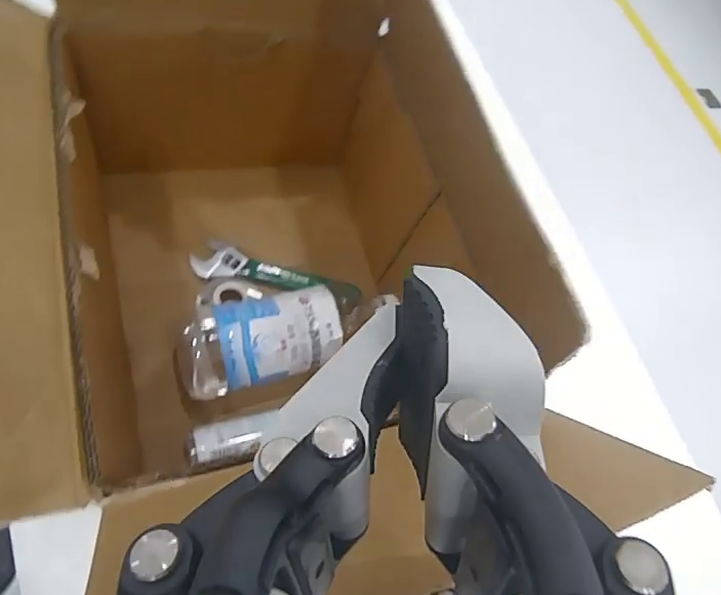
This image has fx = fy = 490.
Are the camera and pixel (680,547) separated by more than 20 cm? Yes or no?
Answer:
yes
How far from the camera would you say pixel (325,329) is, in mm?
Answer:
375
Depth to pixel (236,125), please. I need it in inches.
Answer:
17.5
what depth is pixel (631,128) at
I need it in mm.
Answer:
1721
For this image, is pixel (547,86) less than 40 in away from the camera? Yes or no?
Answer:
no
